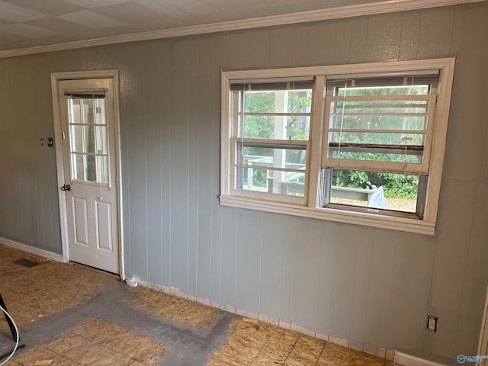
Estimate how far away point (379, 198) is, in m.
2.342
